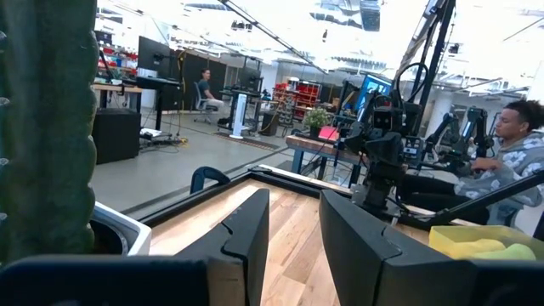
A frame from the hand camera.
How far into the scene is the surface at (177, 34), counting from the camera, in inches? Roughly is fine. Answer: Depth: 193 inches.
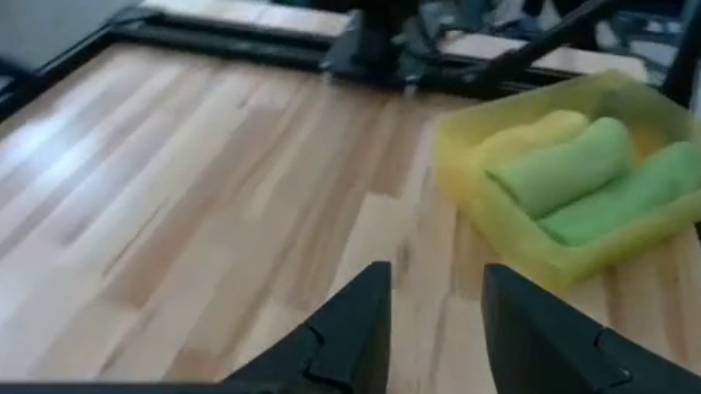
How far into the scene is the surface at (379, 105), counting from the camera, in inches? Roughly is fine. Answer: Depth: 22 inches.
